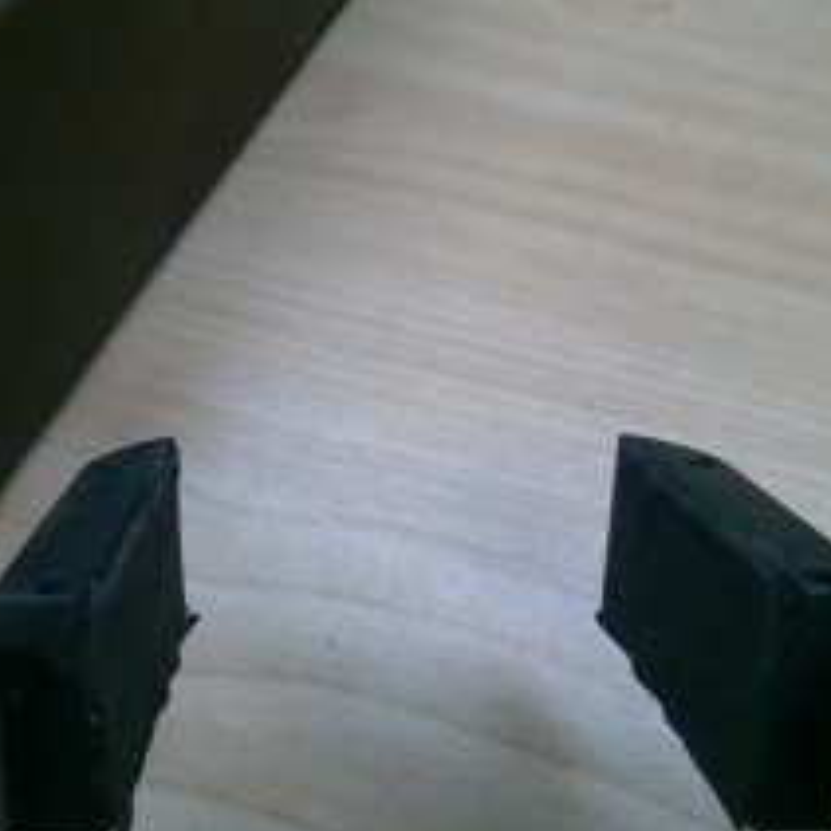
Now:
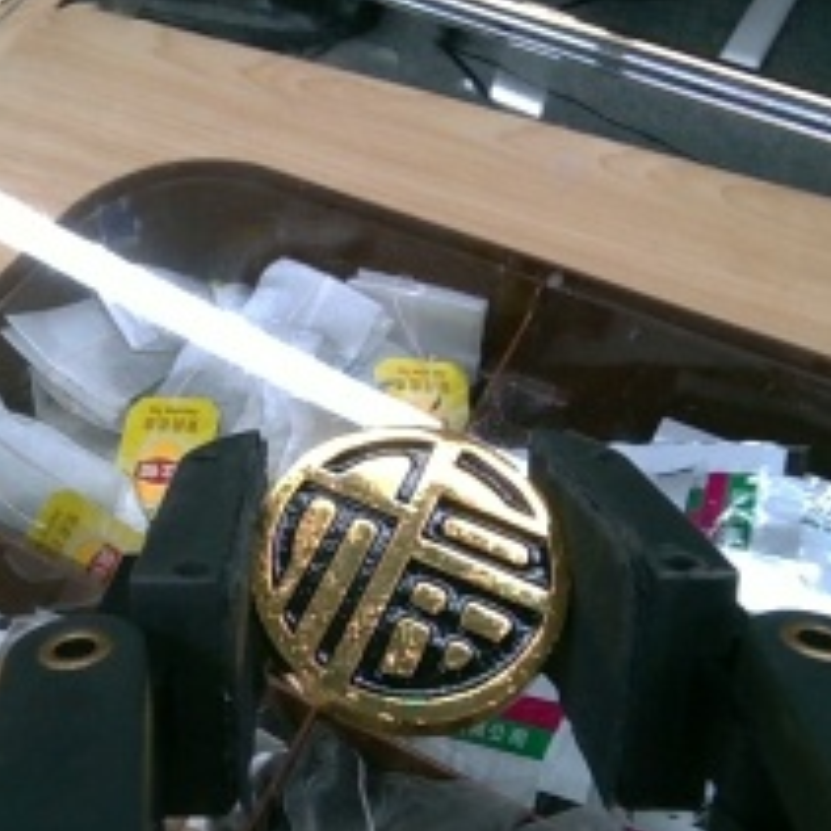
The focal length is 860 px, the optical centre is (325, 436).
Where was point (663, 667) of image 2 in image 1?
on the gripper
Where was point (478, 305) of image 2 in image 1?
out of view
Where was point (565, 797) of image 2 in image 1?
out of view
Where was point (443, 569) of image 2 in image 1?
out of view
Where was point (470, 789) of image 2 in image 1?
out of view
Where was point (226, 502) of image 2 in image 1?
on the gripper
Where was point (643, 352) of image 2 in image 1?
out of view
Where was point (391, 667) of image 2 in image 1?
out of view
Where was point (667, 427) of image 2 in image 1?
out of view
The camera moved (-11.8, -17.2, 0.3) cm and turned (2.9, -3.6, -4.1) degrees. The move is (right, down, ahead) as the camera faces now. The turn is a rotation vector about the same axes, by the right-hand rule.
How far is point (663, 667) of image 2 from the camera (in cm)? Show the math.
Match in image 1: it moves with the camera, so can't triangulate
Depth ≈ 7.2 cm
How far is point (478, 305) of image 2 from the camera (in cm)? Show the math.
Match in image 1: out of view, so can't triangulate
Depth ≈ 23.7 cm
